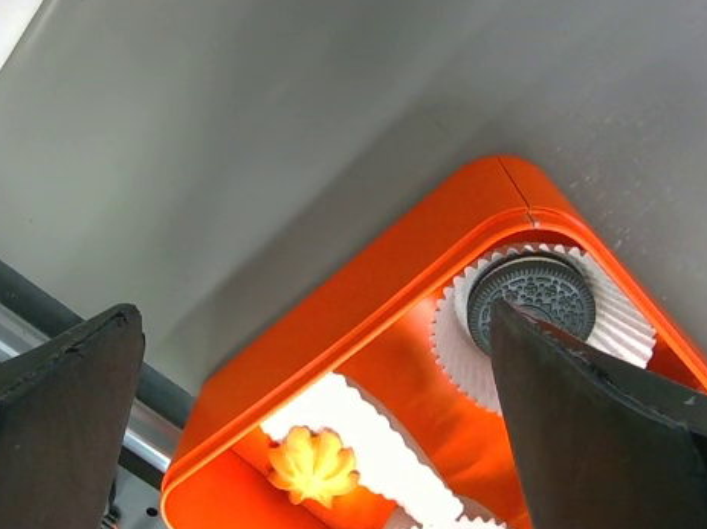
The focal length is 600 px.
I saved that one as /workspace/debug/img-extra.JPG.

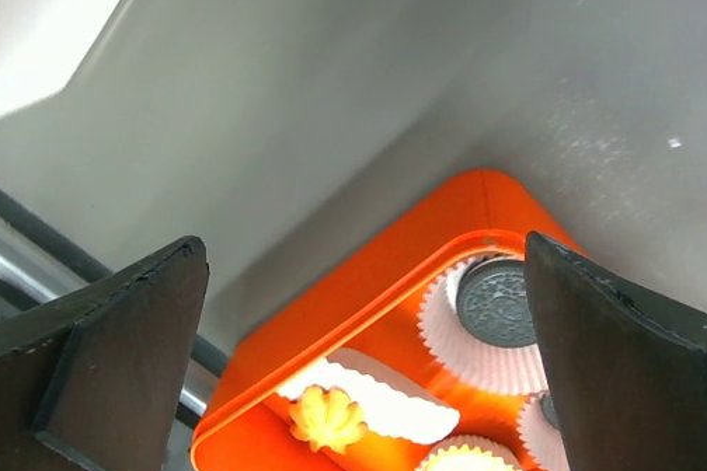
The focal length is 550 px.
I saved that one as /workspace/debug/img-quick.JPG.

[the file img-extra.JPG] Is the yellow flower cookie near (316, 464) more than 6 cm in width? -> No
